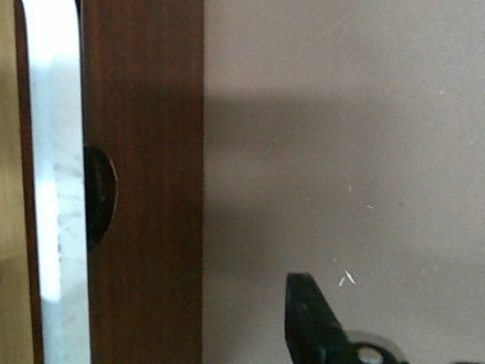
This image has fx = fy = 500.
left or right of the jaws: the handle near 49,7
Hmm, left.
